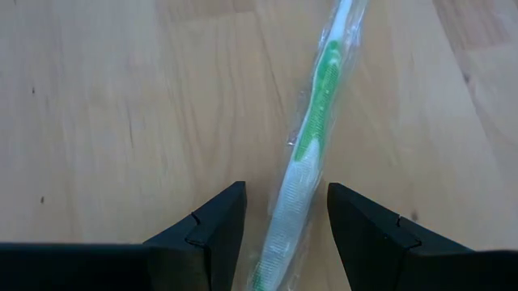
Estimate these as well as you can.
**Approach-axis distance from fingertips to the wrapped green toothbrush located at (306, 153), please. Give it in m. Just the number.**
0.009

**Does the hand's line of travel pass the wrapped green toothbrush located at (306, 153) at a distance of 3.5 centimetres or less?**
yes

